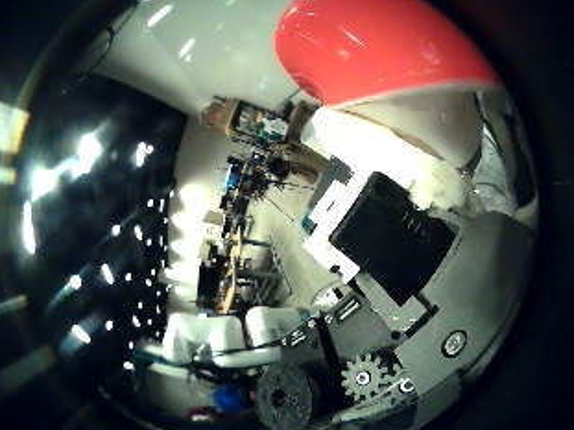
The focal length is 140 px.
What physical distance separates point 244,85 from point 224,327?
186.1cm

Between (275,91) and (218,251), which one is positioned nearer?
(275,91)

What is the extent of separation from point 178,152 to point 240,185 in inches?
122.68

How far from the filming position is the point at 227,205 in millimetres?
5303

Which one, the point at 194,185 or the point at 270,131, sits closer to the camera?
the point at 270,131

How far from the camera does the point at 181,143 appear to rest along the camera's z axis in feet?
13.725

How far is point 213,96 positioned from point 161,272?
23.454 ft

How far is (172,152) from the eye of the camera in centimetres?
390.1

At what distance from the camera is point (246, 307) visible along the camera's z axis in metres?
2.127

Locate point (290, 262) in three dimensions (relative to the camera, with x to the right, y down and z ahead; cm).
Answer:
(5.9, 73.6, 209.5)

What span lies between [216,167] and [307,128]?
15.935 feet

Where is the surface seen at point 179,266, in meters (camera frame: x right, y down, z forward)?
(-5.002, 2.477, 5.325)

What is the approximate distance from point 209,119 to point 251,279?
341.1 centimetres

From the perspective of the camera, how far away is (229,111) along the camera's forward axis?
5.157 feet

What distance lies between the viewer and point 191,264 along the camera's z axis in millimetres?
5473

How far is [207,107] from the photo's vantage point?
1503 millimetres

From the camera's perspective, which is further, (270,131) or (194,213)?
(194,213)

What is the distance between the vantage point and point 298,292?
175.0 cm

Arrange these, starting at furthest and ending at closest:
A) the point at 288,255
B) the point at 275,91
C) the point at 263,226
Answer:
the point at 263,226, the point at 288,255, the point at 275,91

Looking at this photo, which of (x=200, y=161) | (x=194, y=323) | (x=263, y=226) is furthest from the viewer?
(x=200, y=161)

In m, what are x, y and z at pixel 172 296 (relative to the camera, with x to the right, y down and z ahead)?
(-5.331, 3.889, 4.765)

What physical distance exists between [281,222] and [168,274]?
20.486ft

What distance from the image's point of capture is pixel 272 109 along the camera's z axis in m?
1.567
